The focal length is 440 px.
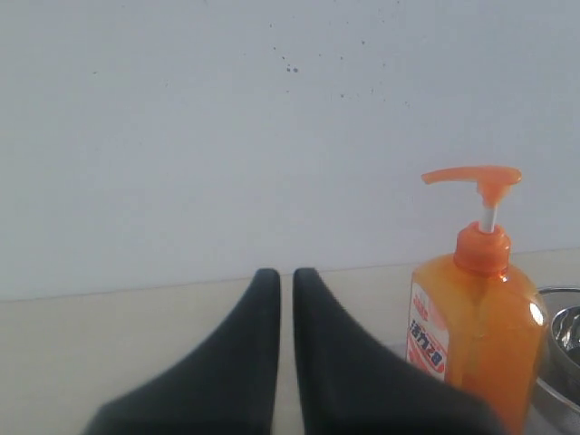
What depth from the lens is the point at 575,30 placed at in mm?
610

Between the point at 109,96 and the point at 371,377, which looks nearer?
the point at 371,377

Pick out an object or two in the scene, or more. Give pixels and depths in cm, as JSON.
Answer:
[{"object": "bottle", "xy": [476, 327], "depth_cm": 31.3}]

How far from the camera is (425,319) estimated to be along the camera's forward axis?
0.350 meters

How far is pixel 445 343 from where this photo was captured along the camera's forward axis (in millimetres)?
324

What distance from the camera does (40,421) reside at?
18.68 inches

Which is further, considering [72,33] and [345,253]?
[345,253]

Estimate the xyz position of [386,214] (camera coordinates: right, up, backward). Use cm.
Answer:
(15.2, -2.6, -69.3)

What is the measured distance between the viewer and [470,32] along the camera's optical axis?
595mm

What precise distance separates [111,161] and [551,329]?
1.879ft

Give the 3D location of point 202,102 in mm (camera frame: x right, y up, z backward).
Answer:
(-113, 125, -589)

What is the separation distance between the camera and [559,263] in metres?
0.728

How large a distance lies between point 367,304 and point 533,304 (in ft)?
1.119

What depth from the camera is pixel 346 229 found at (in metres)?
0.695

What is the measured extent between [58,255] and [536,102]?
0.720 m

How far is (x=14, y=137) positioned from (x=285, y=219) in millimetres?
377

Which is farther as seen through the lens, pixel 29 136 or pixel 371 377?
pixel 29 136

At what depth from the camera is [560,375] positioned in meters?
0.463
